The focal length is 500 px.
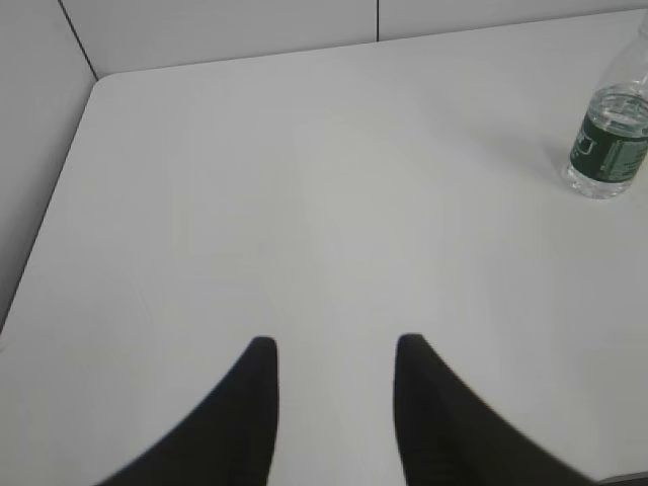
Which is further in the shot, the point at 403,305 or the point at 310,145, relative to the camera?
the point at 310,145

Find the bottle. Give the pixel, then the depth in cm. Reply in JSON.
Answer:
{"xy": [610, 142], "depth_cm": 42.3}

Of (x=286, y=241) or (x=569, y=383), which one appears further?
(x=286, y=241)

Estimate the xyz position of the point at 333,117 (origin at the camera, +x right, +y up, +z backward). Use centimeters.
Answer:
(1.1, 13.1, -59.9)

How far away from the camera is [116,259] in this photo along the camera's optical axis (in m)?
0.471

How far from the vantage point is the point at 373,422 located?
1.125ft

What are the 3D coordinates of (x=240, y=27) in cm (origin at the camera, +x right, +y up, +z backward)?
(-11.3, 26.8, -67.6)

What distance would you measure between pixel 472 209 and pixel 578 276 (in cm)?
10.9

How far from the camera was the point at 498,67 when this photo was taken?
0.641 metres

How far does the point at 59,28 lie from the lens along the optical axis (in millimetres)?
622

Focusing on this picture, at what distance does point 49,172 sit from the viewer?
57.3 cm

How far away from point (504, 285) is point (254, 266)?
215 mm

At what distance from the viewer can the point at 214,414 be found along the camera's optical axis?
0.273 feet

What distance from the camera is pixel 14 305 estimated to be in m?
0.445

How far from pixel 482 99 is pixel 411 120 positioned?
0.092m

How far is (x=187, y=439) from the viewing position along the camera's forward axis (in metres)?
0.077

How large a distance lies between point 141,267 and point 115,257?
3.2cm

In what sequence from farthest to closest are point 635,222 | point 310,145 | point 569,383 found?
1. point 310,145
2. point 635,222
3. point 569,383
